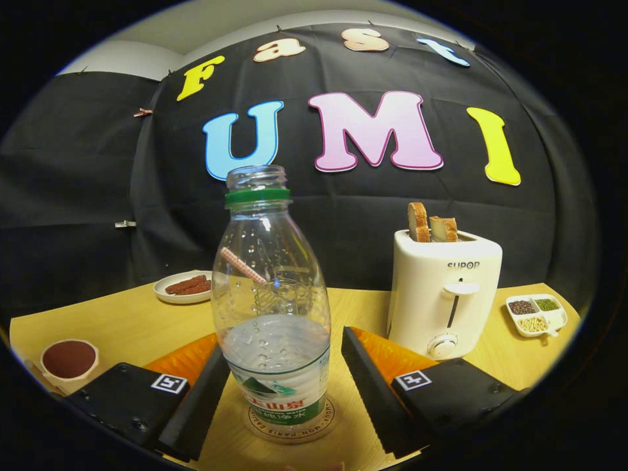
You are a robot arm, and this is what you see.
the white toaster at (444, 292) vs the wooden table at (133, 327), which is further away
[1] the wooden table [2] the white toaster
1
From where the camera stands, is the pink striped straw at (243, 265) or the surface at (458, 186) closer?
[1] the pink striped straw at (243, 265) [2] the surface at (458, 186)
1
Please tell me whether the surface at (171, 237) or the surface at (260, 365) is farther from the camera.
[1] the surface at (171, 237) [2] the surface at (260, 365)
1
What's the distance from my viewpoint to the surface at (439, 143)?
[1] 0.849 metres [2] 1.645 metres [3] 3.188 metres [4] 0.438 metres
4
